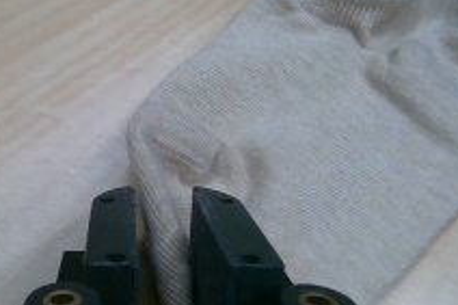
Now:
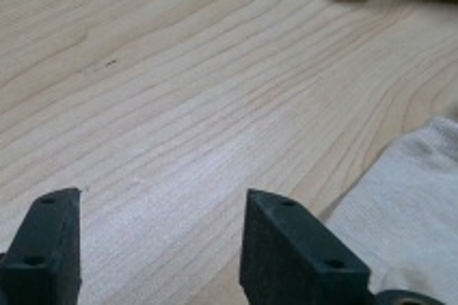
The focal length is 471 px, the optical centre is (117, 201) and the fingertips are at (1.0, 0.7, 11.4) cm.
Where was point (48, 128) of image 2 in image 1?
out of view
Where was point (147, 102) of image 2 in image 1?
[58, 9]
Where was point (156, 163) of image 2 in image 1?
[70, 87]
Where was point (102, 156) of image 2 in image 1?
[0, 82]
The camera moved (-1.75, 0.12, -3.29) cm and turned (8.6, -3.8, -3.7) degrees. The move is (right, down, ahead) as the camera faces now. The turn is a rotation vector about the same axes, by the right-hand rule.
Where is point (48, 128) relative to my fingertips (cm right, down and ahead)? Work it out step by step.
Match in image 1: out of view, so can't triangulate
Depth ≈ 18.2 cm
Right of the camera = (x − centre x) × depth ÷ focal length = (48 − 117) × 18.2 ÷ 471 = -2.7 cm
Down from the camera = (y − centre y) × depth ÷ focal length = (128 − 201) × 18.2 ÷ 471 = -2.8 cm
Offset = (right, down, depth) − fingertips = (-2.7, -2.8, 18.2) − (1.0, 0.7, 11.4) = (-3.7, -3.5, 6.8) cm
Would the fingertips close on that exact spot? no
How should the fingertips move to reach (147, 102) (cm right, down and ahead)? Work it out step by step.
Match in image 1: (58, 9)
Lens distortion: small
Without the rotation = (58, 9) rotated by (-8.6, 3.8, 3.7) degrees = (101, 86)
Shift in x = 101 − 147 = -46 px
Pixels from centre = 101 − 117 = -16 px
Depth = (focal length × move right − pixels from centre × move ahead) ÷ shift = (471 × (-1.75) − (-16) × (-3.29)) ÷ (-46) = (-824.25 − 52.64) ÷ (-46) = -876.89 ÷ (-46) = 19.1 cm
Right of the camera = (x − centre x) × depth ÷ focal length = (147 − 117) × 19.1 ÷ 471 = 1.2 cm
Down from the camera = (y − centre y) × depth ÷ focal length = (102 − 201) × 19.1 ÷ 471 = -4.0 cm
Offset = (right, down, depth) − fingertips = (1.2, -4.0, 19.1) − (1.0, 0.7, 11.4) = (0.2, -4.7, 7.7) cm
Would the fingertips close on that exact spot? no
